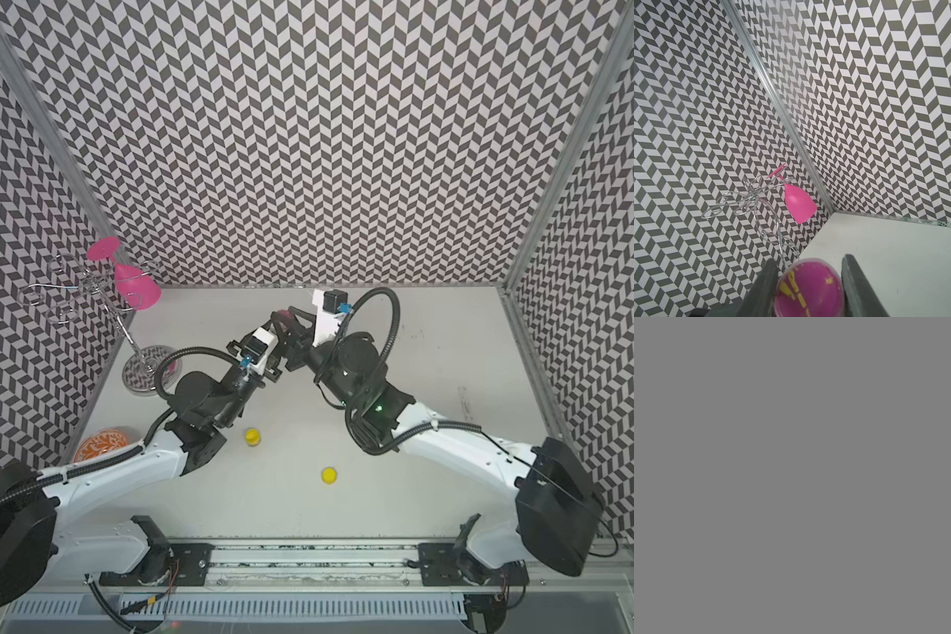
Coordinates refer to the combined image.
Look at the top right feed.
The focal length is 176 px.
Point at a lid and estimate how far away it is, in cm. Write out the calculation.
Position in the image: (807, 295)
Edges: (776, 287), (842, 287)
Apparent span = 842 - 776 = 66 px
Actual span: about 3.1 cm
Depth = focal length * actual span / apparent span = 176 * 3.1 / 66 = 8.3 cm
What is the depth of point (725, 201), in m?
0.604
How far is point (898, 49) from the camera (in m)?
0.367
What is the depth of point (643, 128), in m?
0.491
